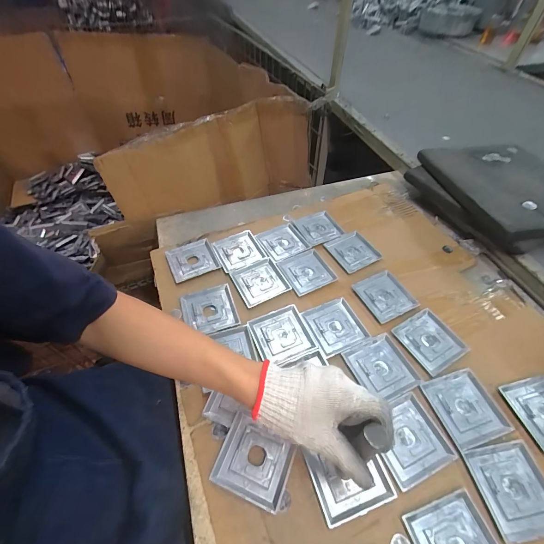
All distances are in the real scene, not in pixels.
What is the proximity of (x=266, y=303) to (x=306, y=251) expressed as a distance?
0.490 feet

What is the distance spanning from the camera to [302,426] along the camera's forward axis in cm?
29.7

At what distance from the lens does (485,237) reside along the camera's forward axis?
1.905 feet

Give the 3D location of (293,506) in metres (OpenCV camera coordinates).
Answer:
(0.025, 0.278, 0.340)

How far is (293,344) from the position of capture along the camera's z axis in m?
0.470

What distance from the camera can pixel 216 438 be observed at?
15.20 inches

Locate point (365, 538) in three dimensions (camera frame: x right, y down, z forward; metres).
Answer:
(0.105, 0.300, 0.322)

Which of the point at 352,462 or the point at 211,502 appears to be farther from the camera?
the point at 211,502

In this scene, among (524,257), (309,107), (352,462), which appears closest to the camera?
(352,462)

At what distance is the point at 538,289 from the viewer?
52.0 cm

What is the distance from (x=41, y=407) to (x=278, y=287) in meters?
0.386

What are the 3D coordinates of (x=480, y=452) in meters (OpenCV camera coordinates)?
(0.273, 0.236, 0.373)

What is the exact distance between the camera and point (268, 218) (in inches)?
25.90

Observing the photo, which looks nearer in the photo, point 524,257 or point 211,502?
point 211,502

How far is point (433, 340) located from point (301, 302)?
0.227m

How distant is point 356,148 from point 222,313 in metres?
0.920

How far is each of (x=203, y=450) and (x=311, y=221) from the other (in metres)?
0.479

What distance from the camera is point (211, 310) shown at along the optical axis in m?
0.515

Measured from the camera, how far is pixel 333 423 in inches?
11.62

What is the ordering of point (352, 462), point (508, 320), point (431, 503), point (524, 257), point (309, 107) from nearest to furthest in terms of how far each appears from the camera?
point (352, 462) < point (431, 503) < point (508, 320) < point (524, 257) < point (309, 107)

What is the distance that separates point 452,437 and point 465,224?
43.1 centimetres

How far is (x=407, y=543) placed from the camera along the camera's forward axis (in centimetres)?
32.1

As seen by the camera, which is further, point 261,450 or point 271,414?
point 261,450
